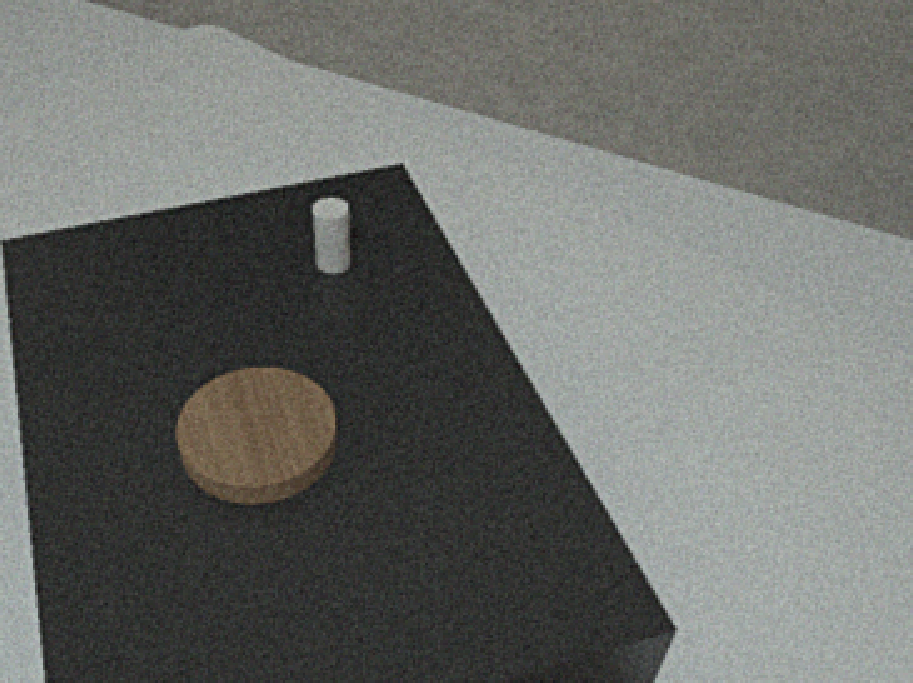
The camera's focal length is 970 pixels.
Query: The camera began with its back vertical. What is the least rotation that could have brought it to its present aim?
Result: about 44°
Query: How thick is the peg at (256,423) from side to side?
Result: about 1.7 inches
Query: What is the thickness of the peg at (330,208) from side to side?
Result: about 0.4 inches
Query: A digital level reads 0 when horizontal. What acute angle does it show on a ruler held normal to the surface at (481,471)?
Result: about 90°
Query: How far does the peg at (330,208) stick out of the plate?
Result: about 0.9 inches
